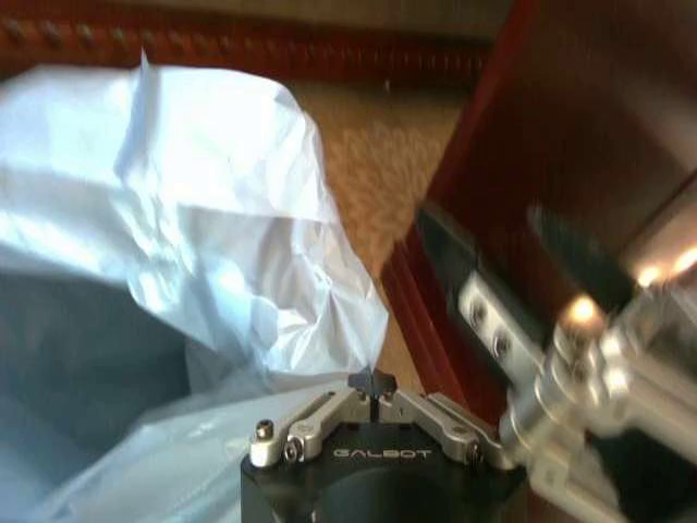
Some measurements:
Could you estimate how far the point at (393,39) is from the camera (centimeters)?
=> Its depth is about 76.7 cm.
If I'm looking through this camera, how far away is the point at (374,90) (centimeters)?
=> The depth is 92.5 cm.
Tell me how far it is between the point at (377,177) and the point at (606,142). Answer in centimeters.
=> Straight line: 47.1 cm.
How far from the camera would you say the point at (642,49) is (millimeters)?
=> The camera is 305 mm from the point at (642,49).
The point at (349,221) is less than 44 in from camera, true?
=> Yep.
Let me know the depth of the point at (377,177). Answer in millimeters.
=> 763 mm from the camera.
